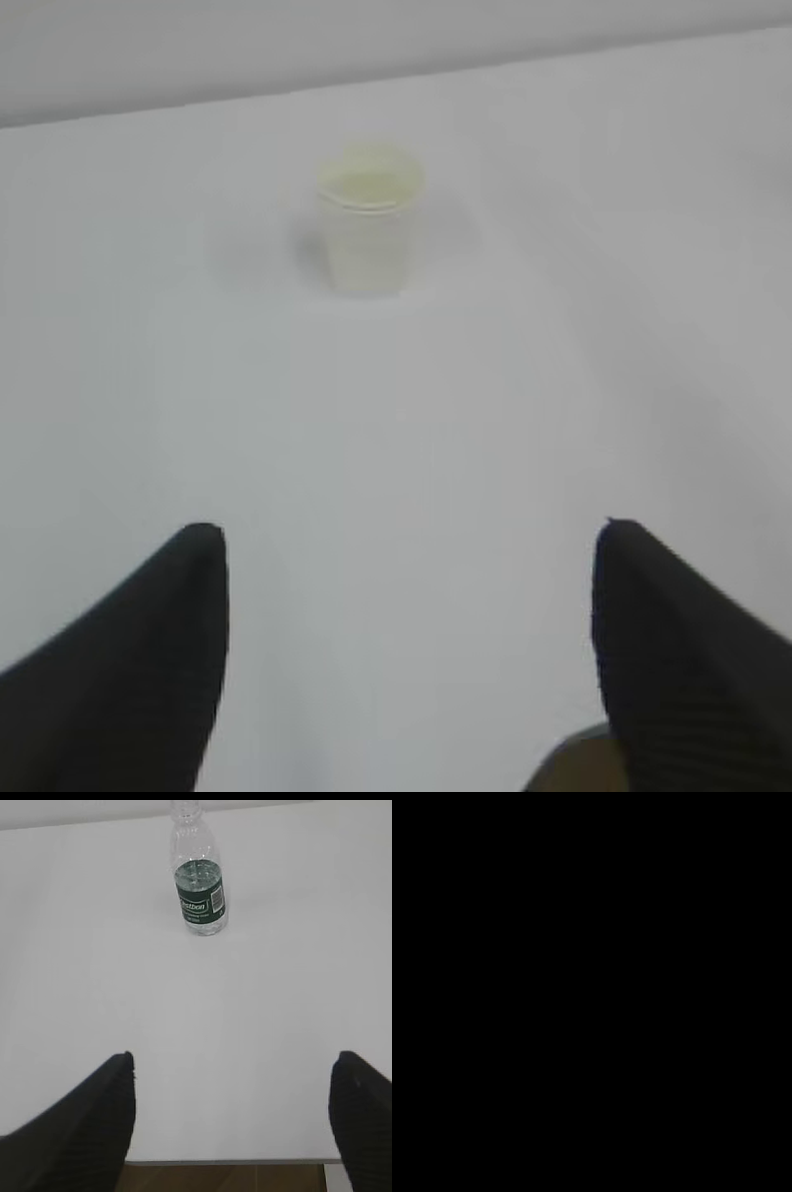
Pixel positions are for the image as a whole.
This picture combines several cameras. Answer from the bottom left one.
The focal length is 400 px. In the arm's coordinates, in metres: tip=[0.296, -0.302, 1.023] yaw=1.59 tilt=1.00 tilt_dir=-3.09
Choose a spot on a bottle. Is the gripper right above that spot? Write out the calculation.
Bottle: at (199, 875)
Where the gripper would land: (239, 1179)
Offset right in the image ~ -0.036 m
Offset up in the image ~ 0.304 m
Image right, in the arm's axes = (cos(yaw), sin(yaw)) = (cos(1.59), sin(1.59)) = (-0.019, 1.000)
Image up, in the arm's axes = (-sin(yaw), cos(yaw)) = (-1.000, -0.019)
Move = offset right * image right + offset up * image up = -0.036 * (-0.019, 1.000) + 0.304 * (-1.000, -0.019) = (-0.303, -0.042) m
Target = tip + move = (0.296, -0.302) + (-0.303, -0.042) = (-0.007, -0.344) m
Distance to move = sqrt((-0.303)**2 + (-0.042)**2) = 0.306 m
Lined up (within 0.02 m)? 0.306 >= 0.02, so no
